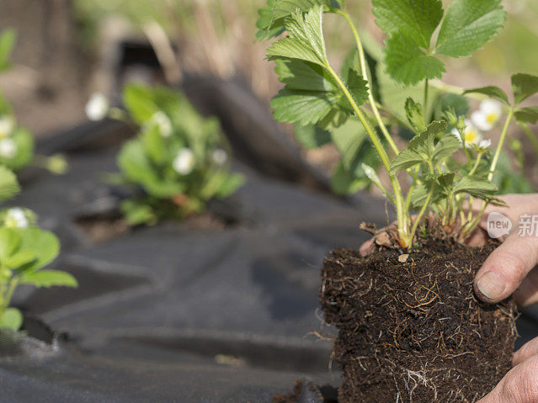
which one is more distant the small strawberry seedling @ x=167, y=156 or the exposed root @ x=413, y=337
the small strawberry seedling
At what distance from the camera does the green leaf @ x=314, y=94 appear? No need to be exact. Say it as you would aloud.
thirty-four centimetres
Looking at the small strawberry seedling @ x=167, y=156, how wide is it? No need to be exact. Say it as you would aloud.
fifteen centimetres
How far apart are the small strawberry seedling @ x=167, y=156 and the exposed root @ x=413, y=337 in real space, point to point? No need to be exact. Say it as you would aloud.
forty-three centimetres
